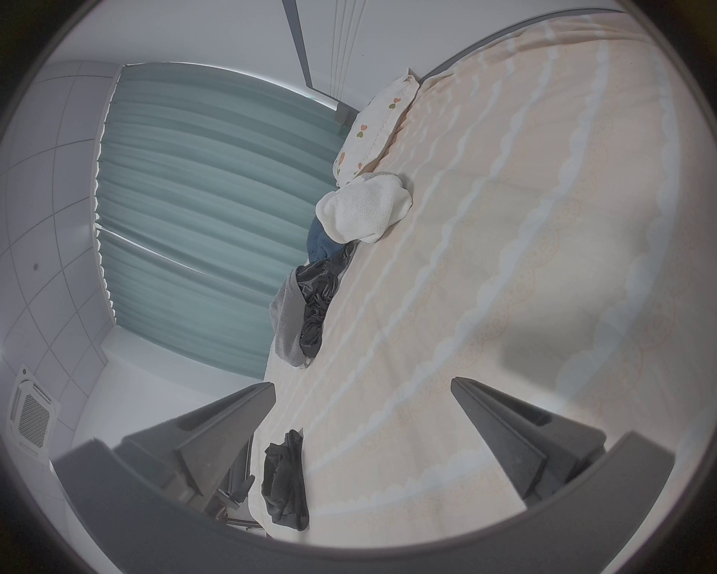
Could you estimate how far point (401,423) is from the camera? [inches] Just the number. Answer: 5.9
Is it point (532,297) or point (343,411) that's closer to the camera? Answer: point (532,297)
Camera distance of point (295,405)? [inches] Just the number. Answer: 18.1
